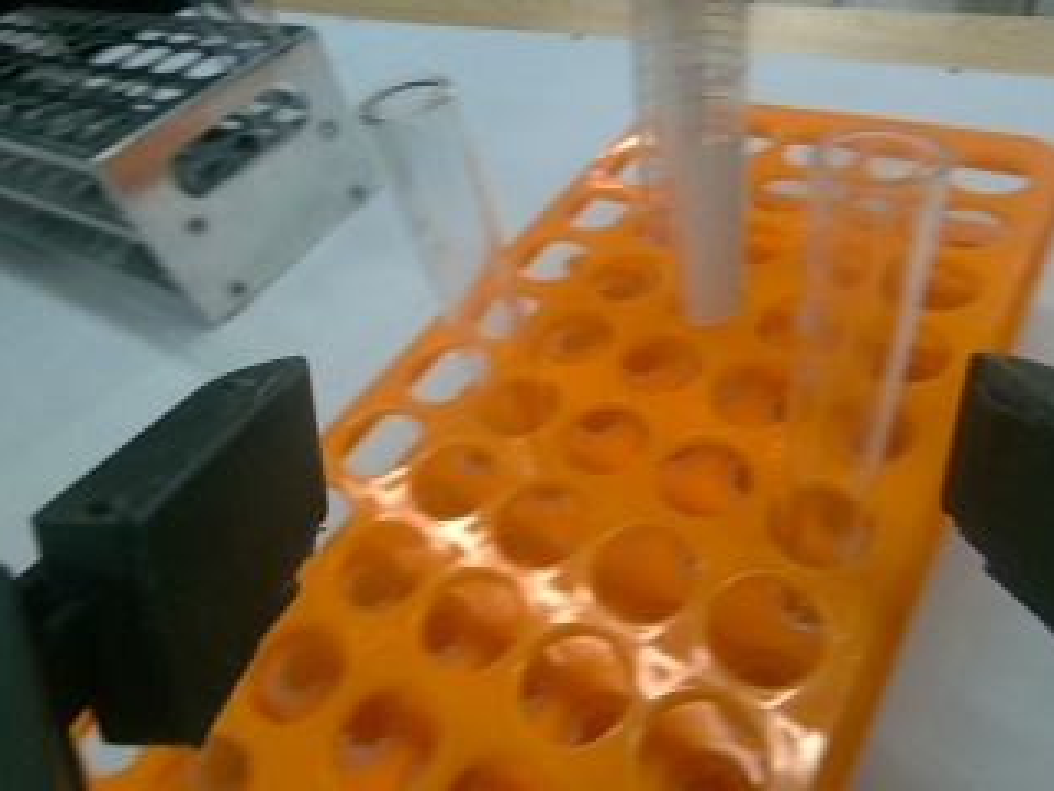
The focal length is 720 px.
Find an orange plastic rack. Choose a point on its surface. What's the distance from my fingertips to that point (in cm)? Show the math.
Where the fingertips would meet: at (638, 437), depth ≈ 11.2 cm
Orange plastic rack: at (564, 624), depth ≈ 12.1 cm
Ahead = object depth - fingertip depth = 12.1 - 11.2 = 0.9 cm
Right of the fingertips ≈ -1.2 cm
Down from the fingertips ≈ 3.2 cm
Distance = √(ahead² + right² + down²) = √(0.9² + (-1.2)² + 3.2²) = 3.5 cm
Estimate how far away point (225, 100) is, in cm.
26.0
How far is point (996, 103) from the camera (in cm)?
28.1
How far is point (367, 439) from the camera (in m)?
0.170
